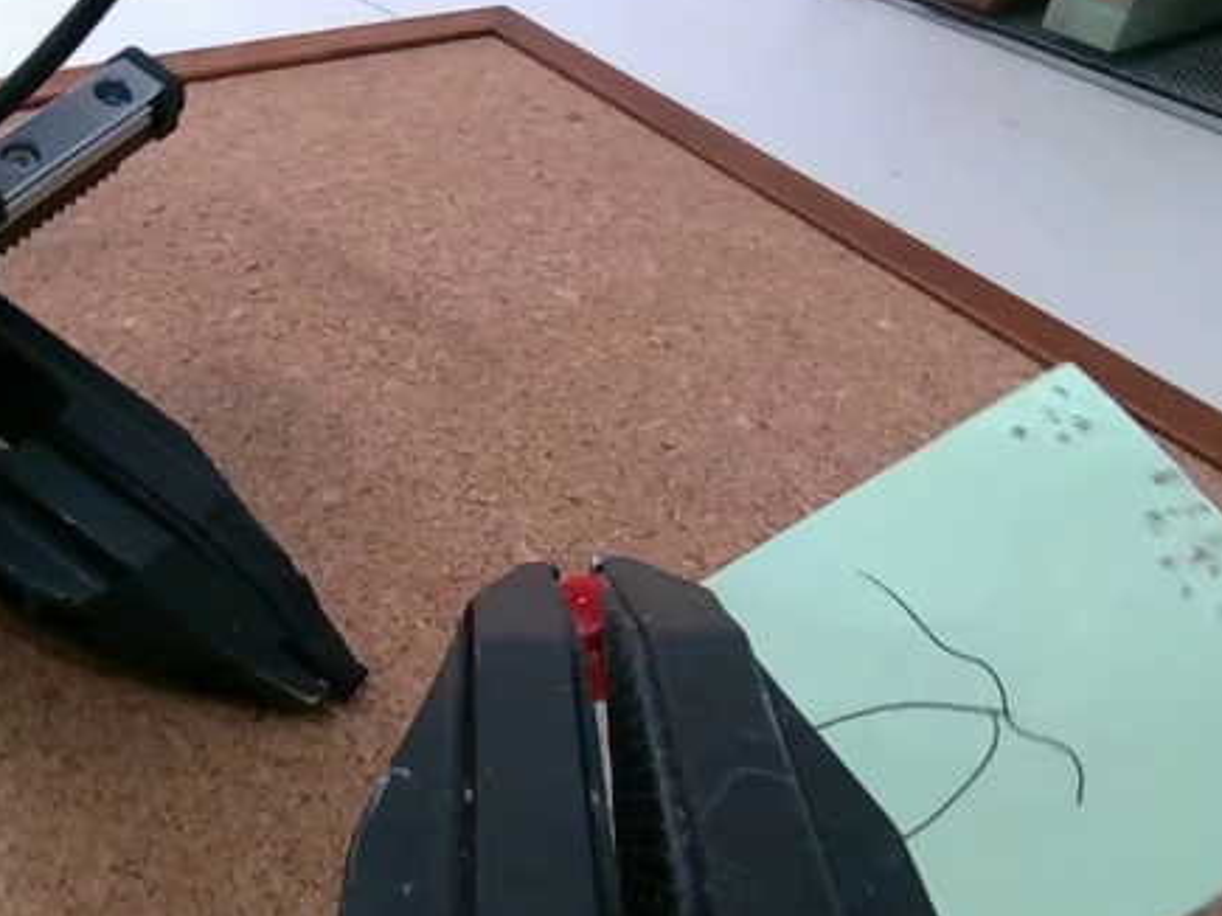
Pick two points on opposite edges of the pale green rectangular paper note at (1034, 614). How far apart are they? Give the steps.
True span ≈ 6.5 cm
Opposite edges: (929, 447), (1212, 897)
Span in pixels = √((1212 - 929)² + (897 - 447)²) = 532 px
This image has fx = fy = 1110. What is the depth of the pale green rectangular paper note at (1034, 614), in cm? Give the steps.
Distance from the camera = focal length × true span / span in pixels = 1110 × 6.5 / 532 = 13.6 cm
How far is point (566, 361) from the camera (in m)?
0.231
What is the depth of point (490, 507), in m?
0.195
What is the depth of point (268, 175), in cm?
28.0
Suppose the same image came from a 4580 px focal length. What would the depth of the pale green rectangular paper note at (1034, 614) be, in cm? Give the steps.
Distance from the camera = focal length × true span / span in pixels = 4580 × 6.5 / 532 = 56.0 cm
